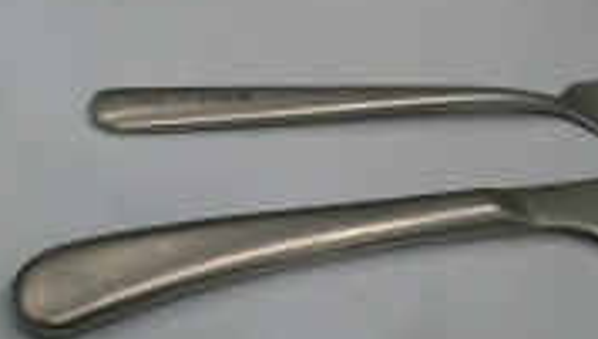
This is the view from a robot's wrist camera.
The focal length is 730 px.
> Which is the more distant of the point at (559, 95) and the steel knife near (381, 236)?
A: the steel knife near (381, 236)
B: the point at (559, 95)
B: the point at (559, 95)
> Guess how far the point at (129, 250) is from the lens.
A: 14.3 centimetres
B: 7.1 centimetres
A: 14.3 centimetres
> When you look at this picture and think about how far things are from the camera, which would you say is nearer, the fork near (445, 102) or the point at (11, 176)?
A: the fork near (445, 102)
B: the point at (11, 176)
B: the point at (11, 176)
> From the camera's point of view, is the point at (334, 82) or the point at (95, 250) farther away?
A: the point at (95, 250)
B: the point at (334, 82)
B: the point at (334, 82)
